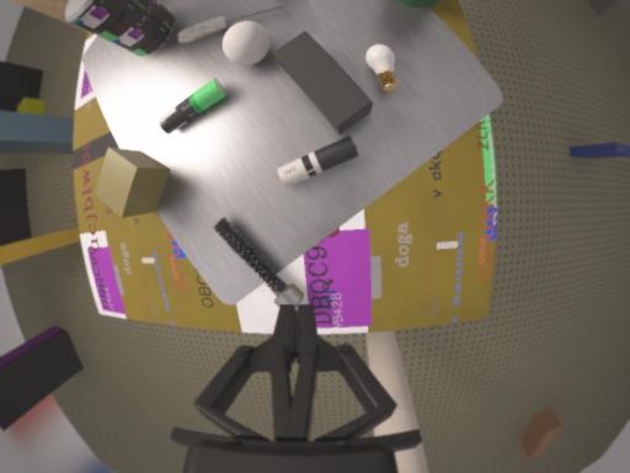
The block at (324, 81) has a depth from the camera of 0.175 m.
From the viewpoint of this photo, the spot at (177, 51) is 0.210 m away.
Measured point to point, the screwdriver at (214, 26) and the ball at (246, 42) are 0.073 m apart.
The depth at the bolt at (255, 261) is 0.222 m.
From the lens, the battery at (318, 161) is about 0.200 m away.
Seen from the camera, of the spot at (54, 203) and the bulb at (383, 65) the further one is the spot at (54, 203).
The ball at (246, 42) is at a depth of 0.167 m.
Of the spot at (462, 126) and the spot at (228, 270), the camera is closer to the spot at (462, 126).
